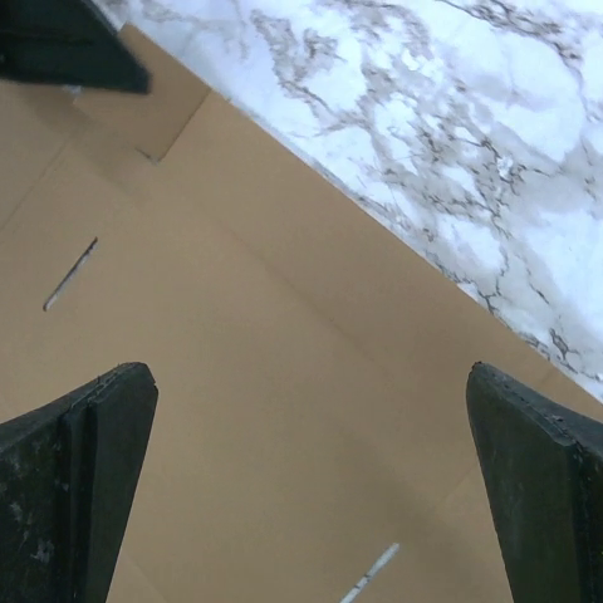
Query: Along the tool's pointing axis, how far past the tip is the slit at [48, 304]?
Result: 146 millimetres.
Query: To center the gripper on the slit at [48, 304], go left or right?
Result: Left.
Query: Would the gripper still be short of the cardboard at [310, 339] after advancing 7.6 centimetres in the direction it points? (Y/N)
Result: Y.
